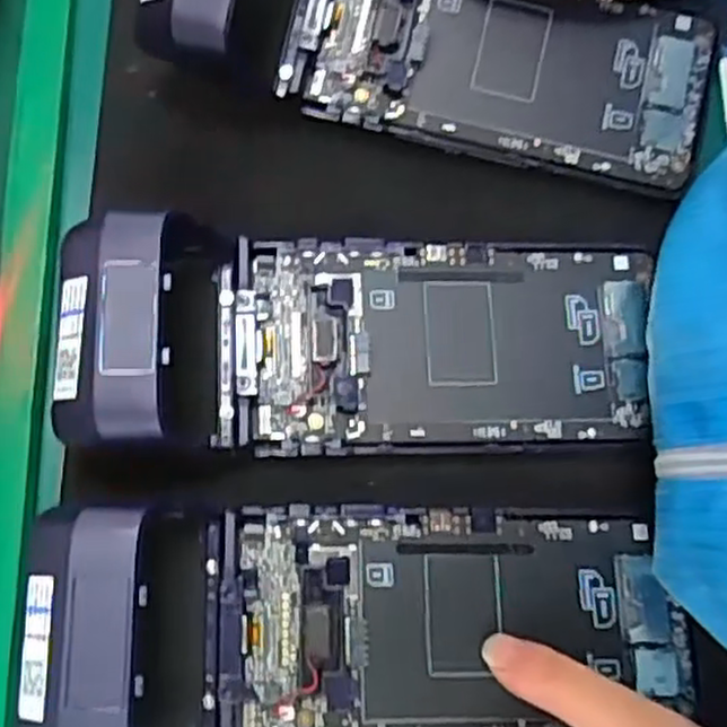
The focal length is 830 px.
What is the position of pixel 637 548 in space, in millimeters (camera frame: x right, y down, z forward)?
(95, 65, 301)

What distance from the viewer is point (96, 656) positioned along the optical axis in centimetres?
23.8

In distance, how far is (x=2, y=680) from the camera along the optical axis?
0.955 ft

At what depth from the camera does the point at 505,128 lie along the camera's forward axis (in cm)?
33.1

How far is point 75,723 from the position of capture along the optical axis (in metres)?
0.23

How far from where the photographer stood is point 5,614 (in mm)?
299

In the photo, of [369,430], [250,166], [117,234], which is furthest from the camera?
[250,166]

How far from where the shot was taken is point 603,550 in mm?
300

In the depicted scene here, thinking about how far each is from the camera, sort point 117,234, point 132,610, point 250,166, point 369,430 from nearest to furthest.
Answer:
point 132,610
point 117,234
point 369,430
point 250,166

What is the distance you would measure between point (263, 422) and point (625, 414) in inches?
5.22

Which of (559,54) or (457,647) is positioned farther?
(559,54)

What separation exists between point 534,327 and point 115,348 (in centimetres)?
15.5

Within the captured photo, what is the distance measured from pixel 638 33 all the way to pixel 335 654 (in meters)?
0.27

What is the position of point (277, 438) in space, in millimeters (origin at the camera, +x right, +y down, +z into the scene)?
(-31, 27, 294)

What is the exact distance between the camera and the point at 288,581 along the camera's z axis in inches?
11.14

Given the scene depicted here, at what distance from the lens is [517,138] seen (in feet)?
1.08

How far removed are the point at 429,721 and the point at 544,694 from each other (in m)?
0.04

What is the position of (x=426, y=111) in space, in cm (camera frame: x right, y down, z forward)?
(2.4, -10.0, 32.7)

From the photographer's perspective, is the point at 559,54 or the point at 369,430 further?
the point at 559,54

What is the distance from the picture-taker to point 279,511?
0.29m

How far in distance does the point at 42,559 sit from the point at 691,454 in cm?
20.1

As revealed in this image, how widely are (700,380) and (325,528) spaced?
131 mm

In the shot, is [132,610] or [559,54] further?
[559,54]
